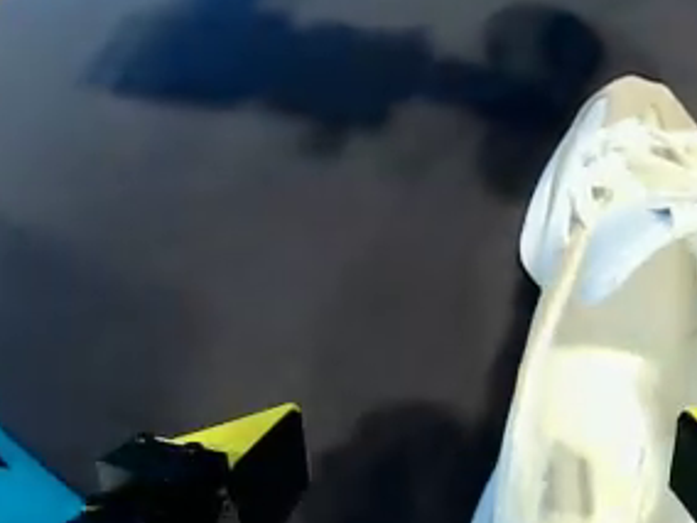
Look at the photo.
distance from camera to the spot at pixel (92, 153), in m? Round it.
around 0.38 m

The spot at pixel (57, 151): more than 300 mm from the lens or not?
yes

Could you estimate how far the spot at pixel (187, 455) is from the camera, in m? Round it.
around 0.08 m

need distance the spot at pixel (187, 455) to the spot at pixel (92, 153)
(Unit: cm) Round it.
around 37 cm

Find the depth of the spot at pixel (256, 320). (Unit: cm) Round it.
around 30 cm

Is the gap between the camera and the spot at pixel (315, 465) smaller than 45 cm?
yes

